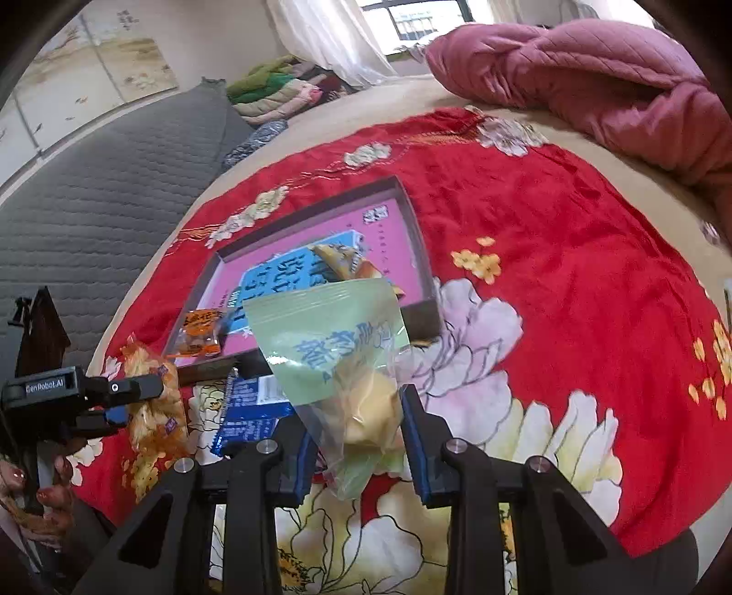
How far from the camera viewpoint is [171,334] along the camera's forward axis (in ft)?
0.950

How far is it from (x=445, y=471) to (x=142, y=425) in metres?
0.196

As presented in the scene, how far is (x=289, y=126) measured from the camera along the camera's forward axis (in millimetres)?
1201

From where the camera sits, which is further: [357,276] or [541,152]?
[541,152]

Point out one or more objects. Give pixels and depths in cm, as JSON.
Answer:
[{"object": "green pouch", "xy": [334, 348], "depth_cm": 8.8}]

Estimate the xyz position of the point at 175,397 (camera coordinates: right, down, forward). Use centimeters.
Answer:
(-14.5, 6.0, 17.7)

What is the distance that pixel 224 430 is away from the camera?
16.2 cm

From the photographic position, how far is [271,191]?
1.752 feet

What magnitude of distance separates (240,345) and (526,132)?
553mm

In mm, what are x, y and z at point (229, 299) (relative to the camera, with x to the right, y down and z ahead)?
(-175, -28, 339)

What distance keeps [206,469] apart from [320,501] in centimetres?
10.8

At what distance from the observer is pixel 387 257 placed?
0.883 feet

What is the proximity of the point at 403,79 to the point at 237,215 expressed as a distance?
57.00 inches

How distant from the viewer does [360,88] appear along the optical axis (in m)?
1.833

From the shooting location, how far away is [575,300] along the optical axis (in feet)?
0.523

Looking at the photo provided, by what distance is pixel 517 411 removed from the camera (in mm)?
136

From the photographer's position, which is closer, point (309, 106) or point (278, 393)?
point (278, 393)
